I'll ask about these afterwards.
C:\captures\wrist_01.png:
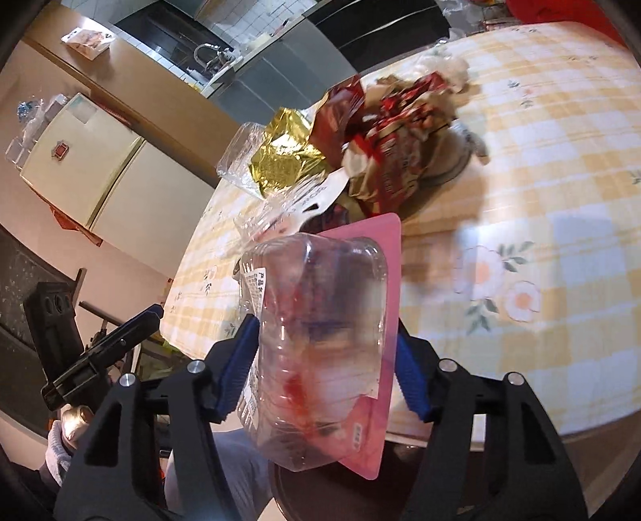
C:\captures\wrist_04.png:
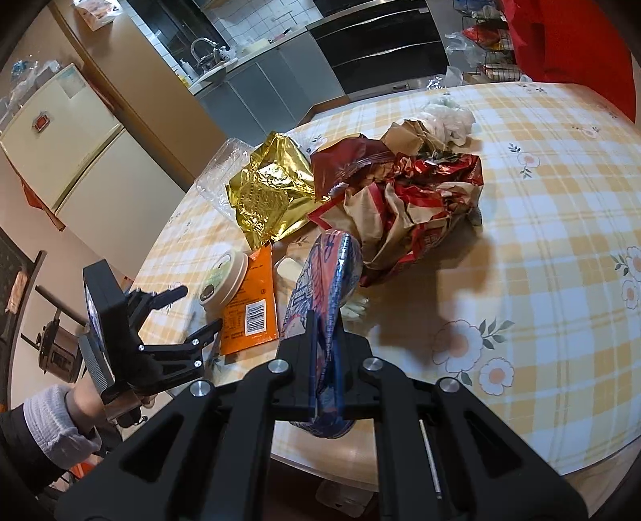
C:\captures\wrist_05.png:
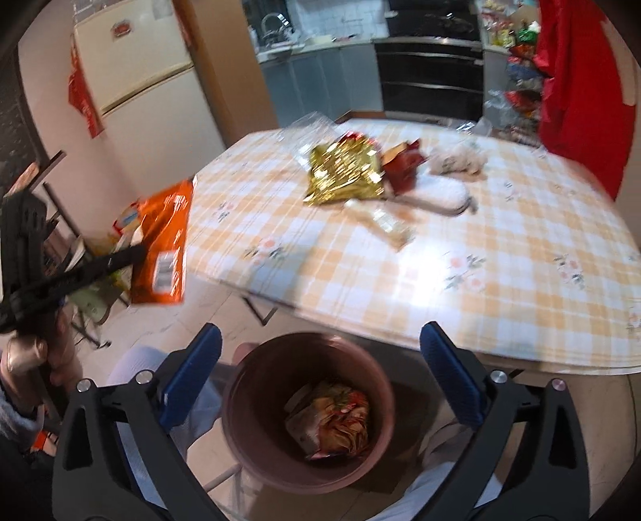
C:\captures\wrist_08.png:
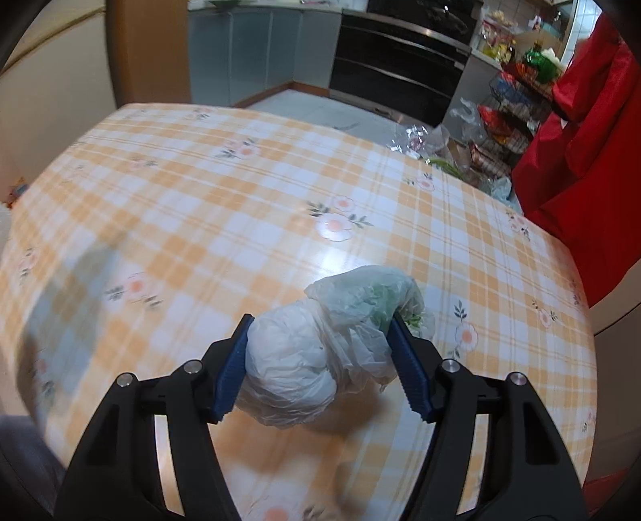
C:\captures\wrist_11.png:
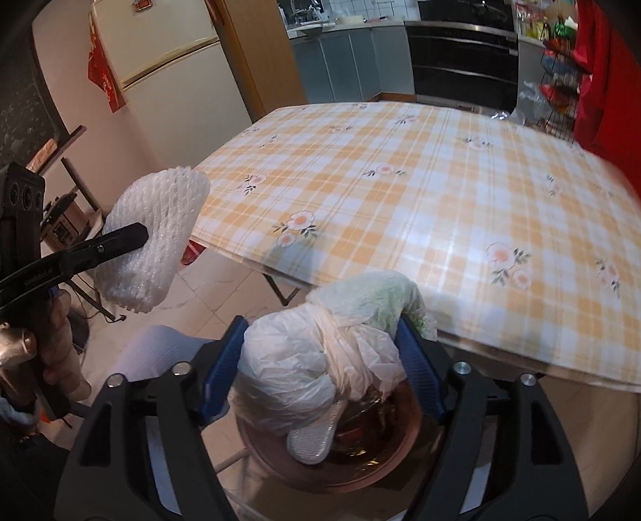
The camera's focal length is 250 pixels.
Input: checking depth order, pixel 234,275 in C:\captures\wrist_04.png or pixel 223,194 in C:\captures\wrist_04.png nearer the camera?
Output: Closer: pixel 234,275 in C:\captures\wrist_04.png
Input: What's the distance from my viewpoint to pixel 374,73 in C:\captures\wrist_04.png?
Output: Approximately 149.4 cm.
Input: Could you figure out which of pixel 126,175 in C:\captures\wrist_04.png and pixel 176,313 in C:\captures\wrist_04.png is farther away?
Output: It would be pixel 126,175 in C:\captures\wrist_04.png.
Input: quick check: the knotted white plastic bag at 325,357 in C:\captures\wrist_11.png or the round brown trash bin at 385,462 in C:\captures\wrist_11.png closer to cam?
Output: The nearer one is the knotted white plastic bag.
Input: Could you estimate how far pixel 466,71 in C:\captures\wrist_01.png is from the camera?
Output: Somewhere near 19.7 cm.
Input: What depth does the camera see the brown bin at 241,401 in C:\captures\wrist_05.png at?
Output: 35.3 cm, roughly.
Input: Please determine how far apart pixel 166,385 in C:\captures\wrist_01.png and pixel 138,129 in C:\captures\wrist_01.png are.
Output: About 122.4 cm.
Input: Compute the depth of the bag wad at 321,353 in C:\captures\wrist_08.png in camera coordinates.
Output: Around 10.0 cm.
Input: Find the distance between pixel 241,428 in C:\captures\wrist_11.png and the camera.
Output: 27.5 cm from the camera.
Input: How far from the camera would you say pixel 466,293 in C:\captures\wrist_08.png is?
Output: 23.3 cm from the camera.
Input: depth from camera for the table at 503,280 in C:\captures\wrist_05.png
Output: Close to 24.6 cm.
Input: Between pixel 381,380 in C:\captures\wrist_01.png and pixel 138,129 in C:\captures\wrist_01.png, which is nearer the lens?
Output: Should be pixel 381,380 in C:\captures\wrist_01.png.
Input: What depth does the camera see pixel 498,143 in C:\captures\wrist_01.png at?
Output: Its depth is about 16.4 cm.
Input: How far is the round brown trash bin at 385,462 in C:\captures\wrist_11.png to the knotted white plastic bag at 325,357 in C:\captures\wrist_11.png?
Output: Roughly 25.2 cm in a straight line.
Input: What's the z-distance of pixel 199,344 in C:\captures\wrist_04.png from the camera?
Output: About 22.9 cm from the camera.
